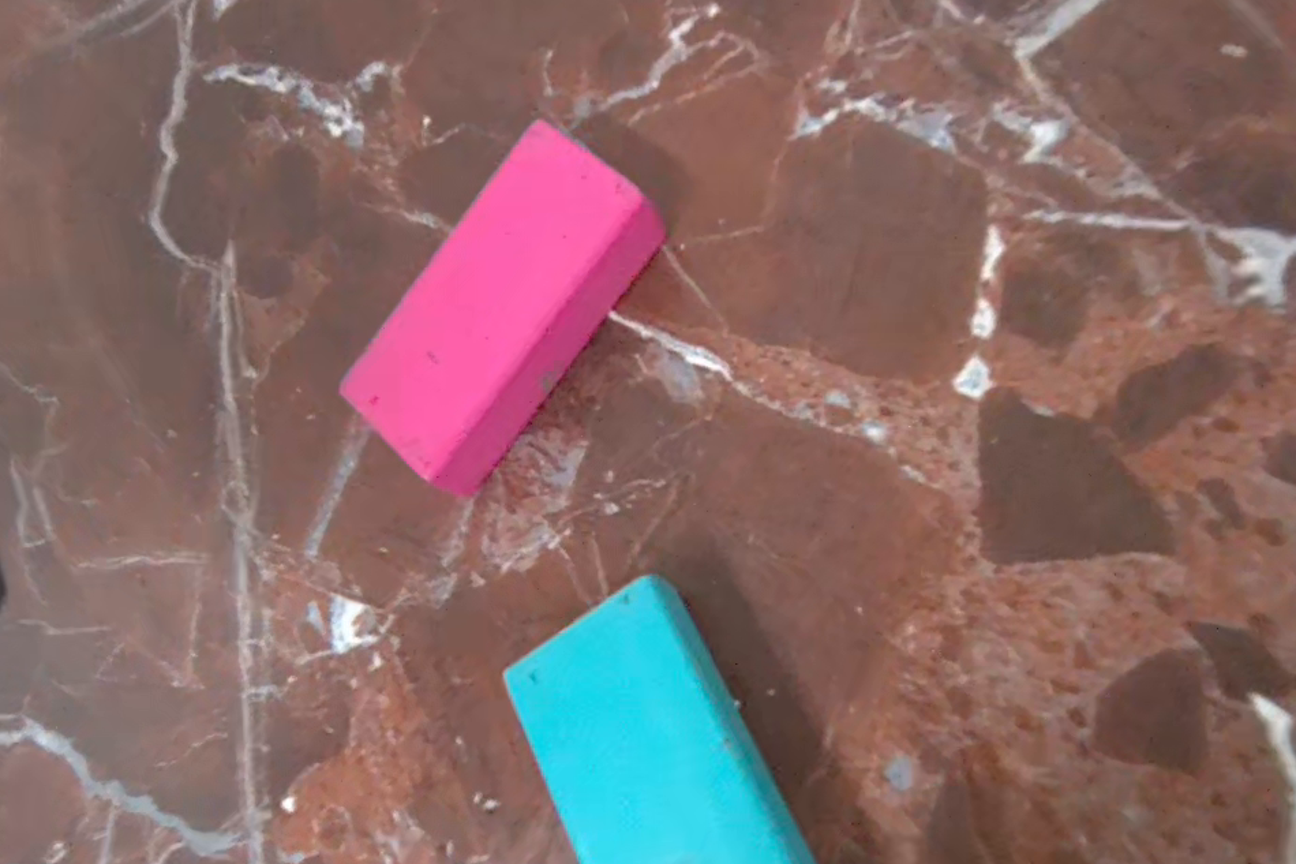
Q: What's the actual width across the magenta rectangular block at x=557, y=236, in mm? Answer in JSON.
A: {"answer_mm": 32}
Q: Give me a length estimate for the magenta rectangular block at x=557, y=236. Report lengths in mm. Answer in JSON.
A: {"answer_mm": 59}
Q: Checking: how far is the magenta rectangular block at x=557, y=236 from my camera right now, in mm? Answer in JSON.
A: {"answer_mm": 162}
